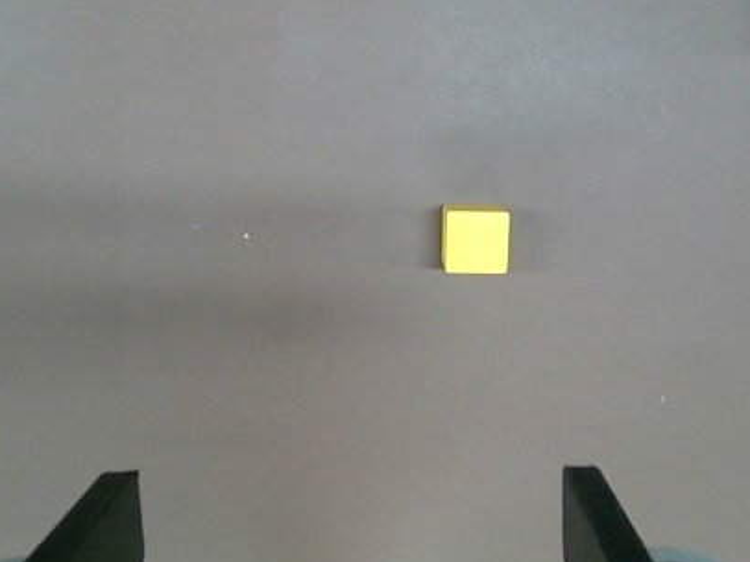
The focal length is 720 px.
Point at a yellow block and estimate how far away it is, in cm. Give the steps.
Position in the image: (475, 232)
Endpoints: (442, 239), (508, 239)
Span in the image = 508 - 442 = 66 px
Physical span: about 5.2 cm
Depth = focal length * physical span / span in the image = 720 * 5.2 / 66 = 56.7 cm
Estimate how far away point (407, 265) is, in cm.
61.4
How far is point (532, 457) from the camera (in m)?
0.640
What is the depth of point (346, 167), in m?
0.602
